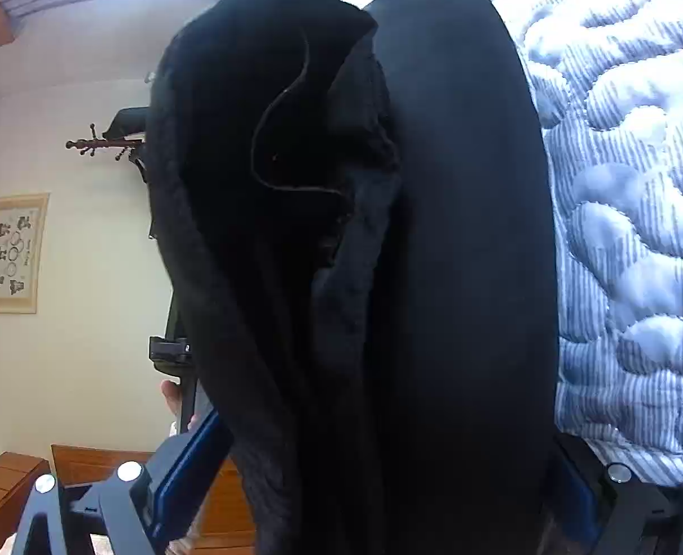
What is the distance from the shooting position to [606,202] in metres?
0.068

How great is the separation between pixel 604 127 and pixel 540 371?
6.6cm

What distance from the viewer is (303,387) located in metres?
0.071

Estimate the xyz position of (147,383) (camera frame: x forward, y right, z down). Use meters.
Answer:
(2.047, -1.358, 0.692)

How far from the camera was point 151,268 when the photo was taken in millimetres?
2126

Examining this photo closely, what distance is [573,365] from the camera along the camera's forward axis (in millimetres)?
79

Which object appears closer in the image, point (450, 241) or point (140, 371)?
point (450, 241)

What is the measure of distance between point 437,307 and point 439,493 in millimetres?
50

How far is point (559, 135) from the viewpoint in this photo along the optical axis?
0.080m

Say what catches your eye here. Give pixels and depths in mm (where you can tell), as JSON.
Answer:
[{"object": "pants", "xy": [462, 275], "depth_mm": 75}, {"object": "blue-and-white striped quilt", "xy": [682, 219]}]

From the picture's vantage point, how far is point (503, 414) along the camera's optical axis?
70 mm

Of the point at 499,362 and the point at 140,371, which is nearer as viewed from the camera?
the point at 499,362

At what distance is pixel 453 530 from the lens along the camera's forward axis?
7.4cm

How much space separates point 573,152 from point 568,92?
0.019 meters

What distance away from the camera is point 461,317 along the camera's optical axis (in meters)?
0.074

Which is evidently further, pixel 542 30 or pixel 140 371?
pixel 140 371

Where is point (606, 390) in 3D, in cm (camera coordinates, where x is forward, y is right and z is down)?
(6.8, 6.9, 2.8)

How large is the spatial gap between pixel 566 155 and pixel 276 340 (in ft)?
0.293
